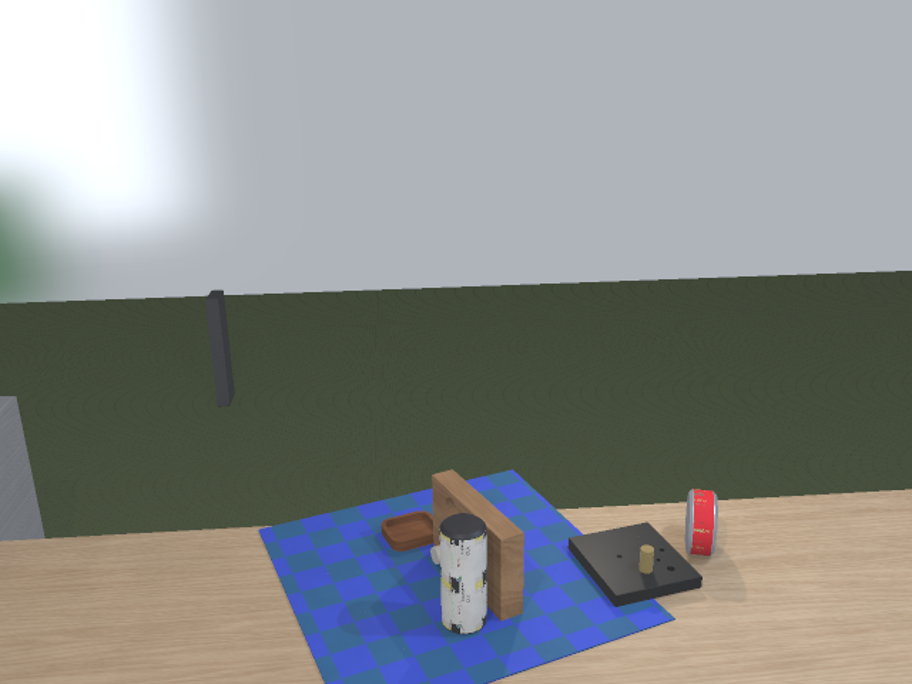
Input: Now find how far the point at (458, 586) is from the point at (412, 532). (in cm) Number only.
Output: 23
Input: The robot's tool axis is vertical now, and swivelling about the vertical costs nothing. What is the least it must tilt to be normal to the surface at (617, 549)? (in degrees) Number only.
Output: 1
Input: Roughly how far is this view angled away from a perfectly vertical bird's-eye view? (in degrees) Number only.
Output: 70
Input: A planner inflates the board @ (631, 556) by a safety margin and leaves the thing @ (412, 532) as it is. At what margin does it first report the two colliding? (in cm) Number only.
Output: 17
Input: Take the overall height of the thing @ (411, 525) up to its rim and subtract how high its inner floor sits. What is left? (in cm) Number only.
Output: 1
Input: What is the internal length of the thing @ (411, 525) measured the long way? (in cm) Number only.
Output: 6
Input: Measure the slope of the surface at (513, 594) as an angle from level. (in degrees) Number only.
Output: 90
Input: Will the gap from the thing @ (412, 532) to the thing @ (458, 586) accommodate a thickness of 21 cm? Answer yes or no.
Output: No
